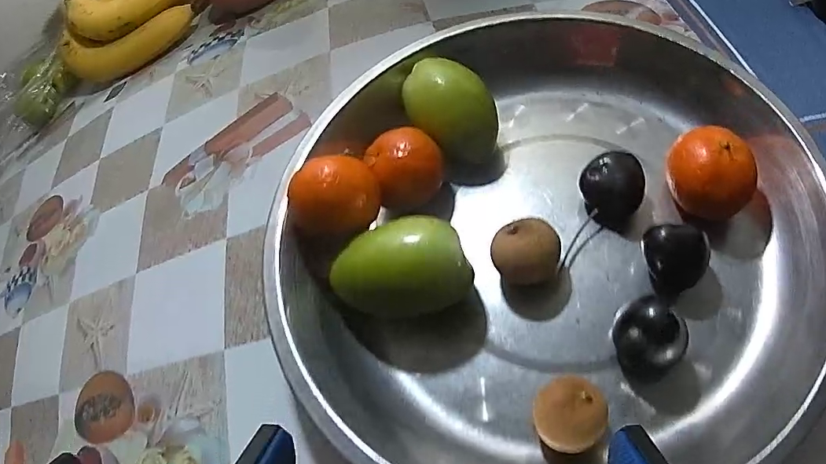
Tell me if the small brown round fruit at (526, 244) would slide into a 2.4 in opening without touching the sides. Answer: Yes.
How much is the width of the green fruit at (404, 269)? Tell me briefly. Answer: Edge to edge, the green fruit at (404, 269) spans 1.4 in.
How long is the green fruit at (404, 269) at its longest point? Use a full sentence. Answer: The overall length of the green fruit at (404, 269) works out to 2.0 in.
What distance is the tangerine at (710, 169) from the camera at? Use a full sentence. Answer: Seen from the camera, the tangerine at (710, 169) lies at a depth of 6.4 in.
Tell me the distance from the camera to the small brown round fruit at (526, 244). Use a full sentence. Answer: Judging by eye, the small brown round fruit at (526, 244) is 6.9 in from the camera.
